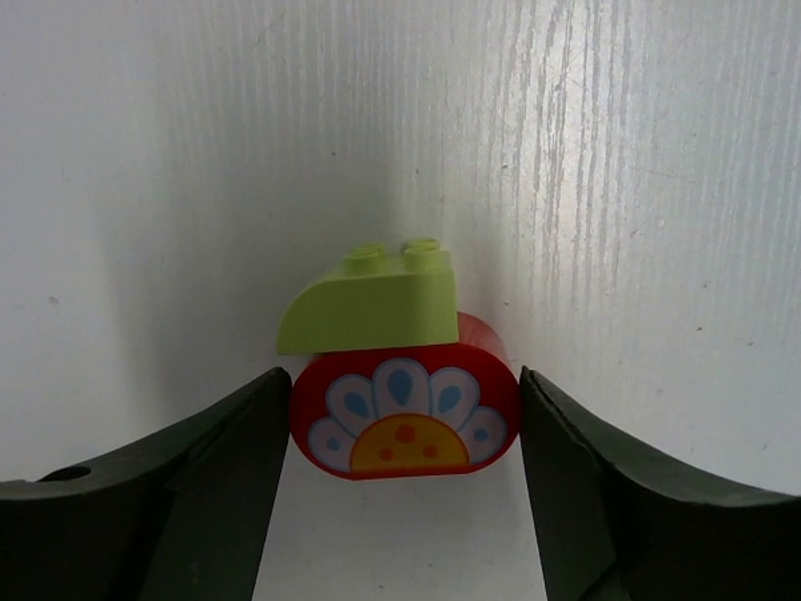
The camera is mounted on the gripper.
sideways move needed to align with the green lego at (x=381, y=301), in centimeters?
Left by 0.5 centimeters
